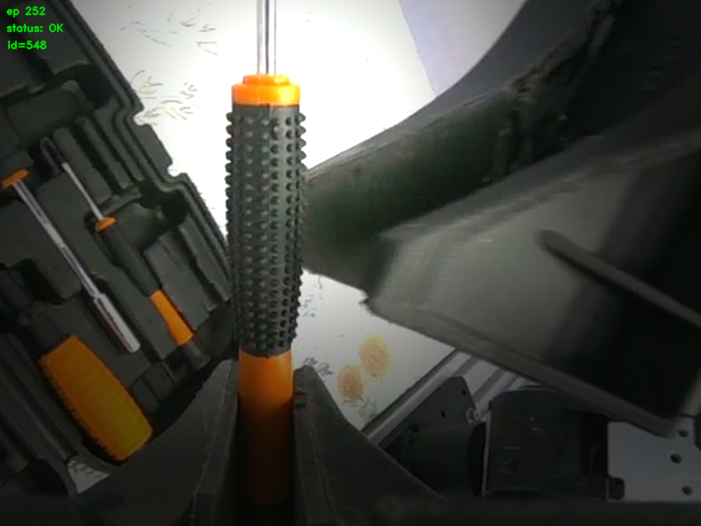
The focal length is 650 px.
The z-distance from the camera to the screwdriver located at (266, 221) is 103 mm.
